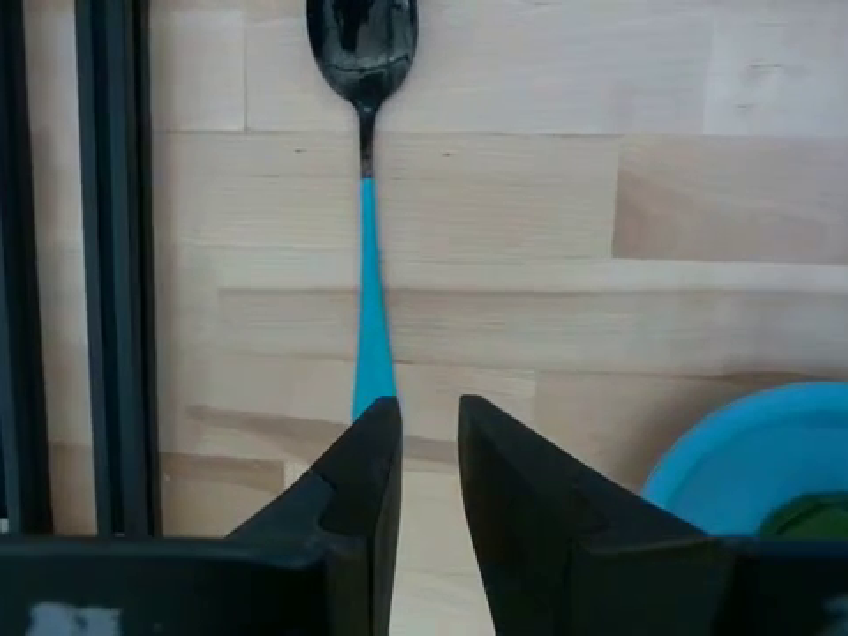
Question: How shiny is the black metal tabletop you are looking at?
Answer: The tabletop isn't black metal; it is light-coloured wood.

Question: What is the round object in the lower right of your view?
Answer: A blue bowl or dish

Question: What's the forward offset of the spoon at (368, 265) from the fingertips along the tool axis? Measure in inches.
Answer: 5.1

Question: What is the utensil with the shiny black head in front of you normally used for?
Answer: Scooping, stirring or eating food

Question: To center the gripper on the spoon at (368, 265), go left or right?
Answer: left

